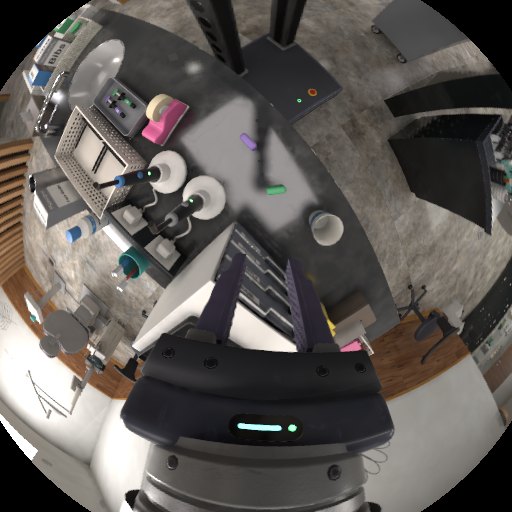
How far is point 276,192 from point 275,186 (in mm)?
15

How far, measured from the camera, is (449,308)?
1709 mm

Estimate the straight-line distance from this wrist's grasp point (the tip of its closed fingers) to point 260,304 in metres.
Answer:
0.116

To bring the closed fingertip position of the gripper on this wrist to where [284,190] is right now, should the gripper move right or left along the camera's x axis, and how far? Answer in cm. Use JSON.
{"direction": "right", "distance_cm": 4.7}

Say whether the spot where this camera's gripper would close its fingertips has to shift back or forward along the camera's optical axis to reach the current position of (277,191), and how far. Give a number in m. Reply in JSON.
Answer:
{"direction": "forward", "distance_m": 0.182}

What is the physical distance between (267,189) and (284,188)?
3.4 centimetres

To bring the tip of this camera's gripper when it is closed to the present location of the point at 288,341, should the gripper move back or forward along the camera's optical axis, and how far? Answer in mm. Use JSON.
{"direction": "forward", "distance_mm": 105}

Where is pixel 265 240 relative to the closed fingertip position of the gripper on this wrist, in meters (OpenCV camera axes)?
(0.014, -0.046, 0.283)

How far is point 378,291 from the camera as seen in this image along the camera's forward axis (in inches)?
20.67

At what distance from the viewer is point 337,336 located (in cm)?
51.5

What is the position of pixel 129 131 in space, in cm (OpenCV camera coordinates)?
(-31.8, -31.3, 30.8)

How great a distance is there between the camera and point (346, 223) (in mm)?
421

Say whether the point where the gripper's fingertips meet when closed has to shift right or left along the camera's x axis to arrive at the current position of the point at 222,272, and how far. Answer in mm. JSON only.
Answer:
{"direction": "left", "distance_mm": 33}

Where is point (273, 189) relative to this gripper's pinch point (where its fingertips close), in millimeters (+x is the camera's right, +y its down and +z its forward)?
(25, -140, 181)

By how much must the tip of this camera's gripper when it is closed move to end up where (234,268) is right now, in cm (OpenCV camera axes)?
(-2.6, 0.2, -3.3)

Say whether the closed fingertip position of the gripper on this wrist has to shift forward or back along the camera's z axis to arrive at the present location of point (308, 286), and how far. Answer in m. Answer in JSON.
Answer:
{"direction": "back", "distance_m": 0.048}

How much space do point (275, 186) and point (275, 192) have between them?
0.050 feet

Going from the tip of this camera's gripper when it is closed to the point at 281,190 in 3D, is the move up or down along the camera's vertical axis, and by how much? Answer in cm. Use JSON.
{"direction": "up", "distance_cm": 13.8}

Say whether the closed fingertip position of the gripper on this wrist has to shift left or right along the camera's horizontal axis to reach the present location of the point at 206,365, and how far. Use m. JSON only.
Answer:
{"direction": "left", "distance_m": 0.025}

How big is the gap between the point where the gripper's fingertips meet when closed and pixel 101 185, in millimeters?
239
